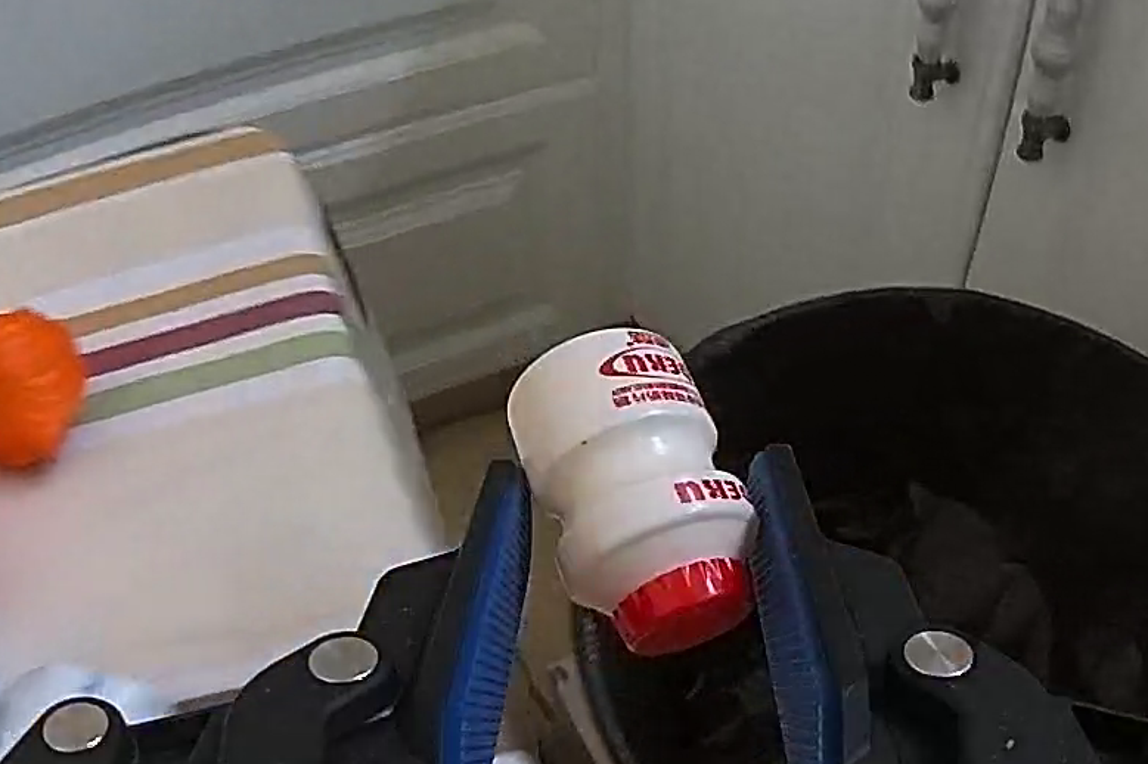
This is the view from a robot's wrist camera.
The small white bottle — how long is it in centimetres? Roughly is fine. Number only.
4

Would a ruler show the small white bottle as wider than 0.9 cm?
yes

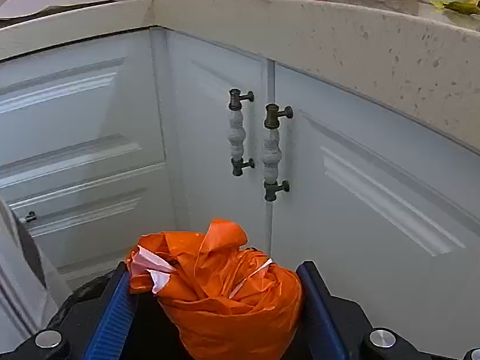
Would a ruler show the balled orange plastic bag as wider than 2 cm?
yes

